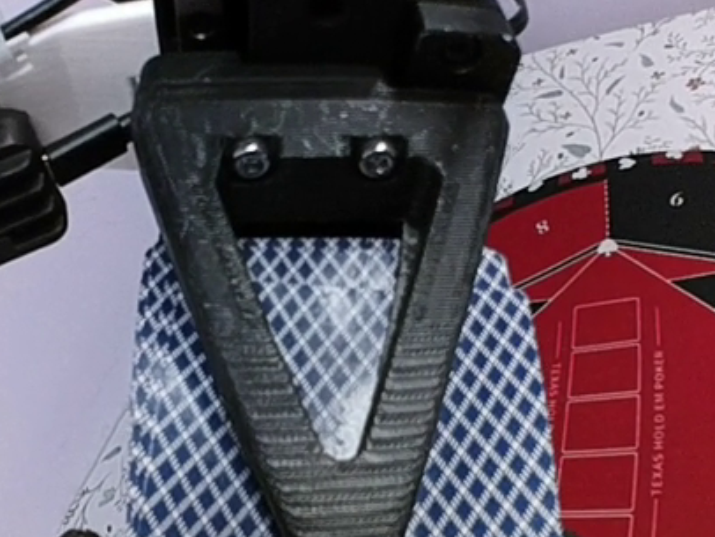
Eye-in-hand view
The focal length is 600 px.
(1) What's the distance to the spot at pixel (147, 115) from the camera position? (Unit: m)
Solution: Approx. 0.094 metres.
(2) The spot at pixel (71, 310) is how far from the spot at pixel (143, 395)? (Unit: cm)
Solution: Approx. 54.8 centimetres.
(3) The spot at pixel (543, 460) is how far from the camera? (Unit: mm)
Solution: Approx. 82 millimetres.
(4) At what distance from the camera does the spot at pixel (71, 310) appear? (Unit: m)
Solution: Approx. 0.567 metres.
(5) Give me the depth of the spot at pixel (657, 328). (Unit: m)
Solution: Approx. 0.346 metres.
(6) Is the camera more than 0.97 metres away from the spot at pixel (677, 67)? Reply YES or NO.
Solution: NO.
